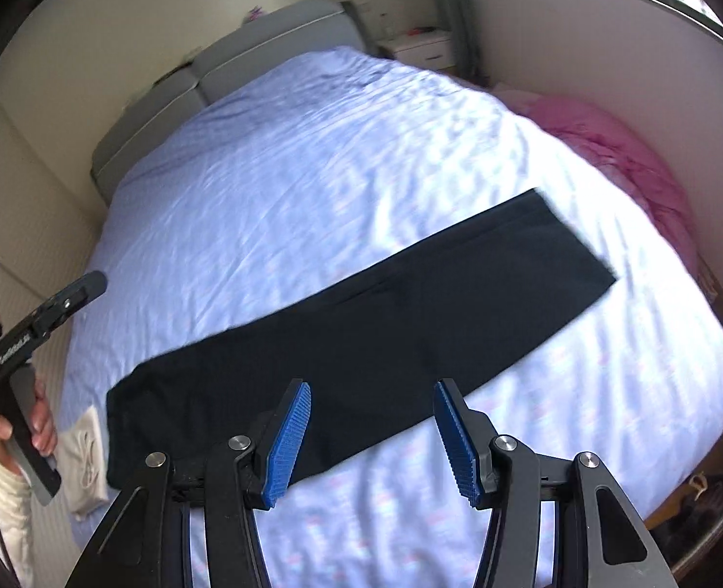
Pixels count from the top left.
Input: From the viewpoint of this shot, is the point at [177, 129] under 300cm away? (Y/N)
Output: Y.
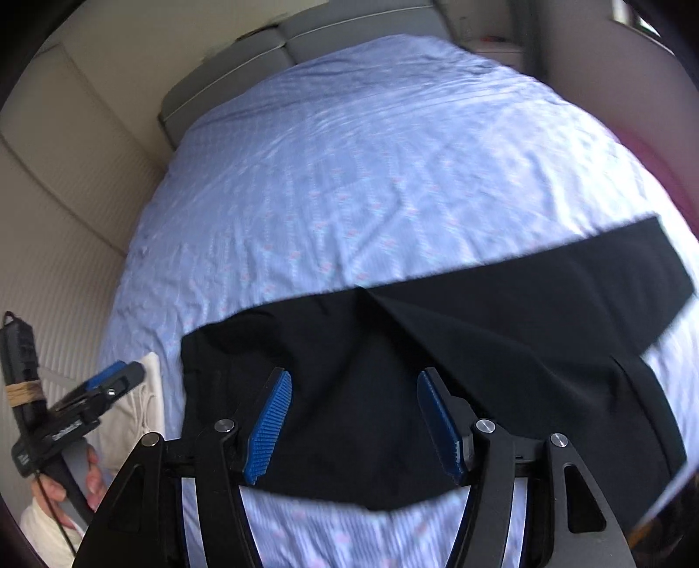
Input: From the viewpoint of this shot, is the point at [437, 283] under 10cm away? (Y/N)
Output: N.
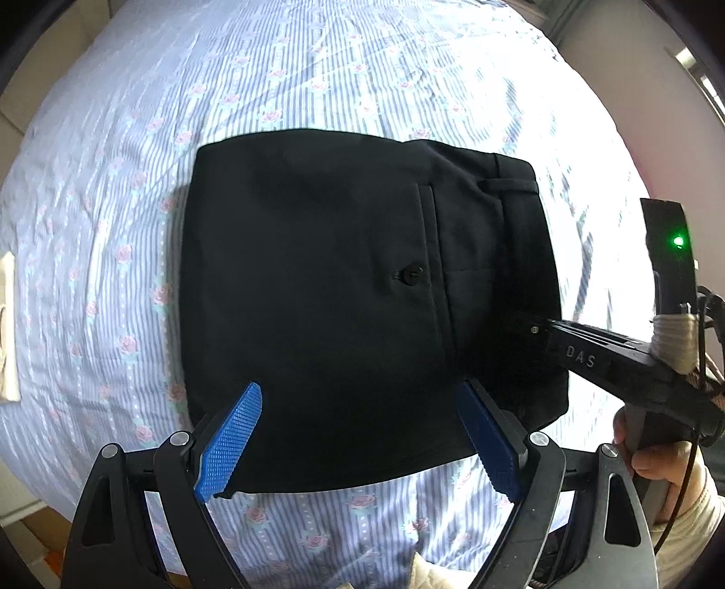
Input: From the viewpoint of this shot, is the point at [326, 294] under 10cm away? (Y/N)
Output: N.
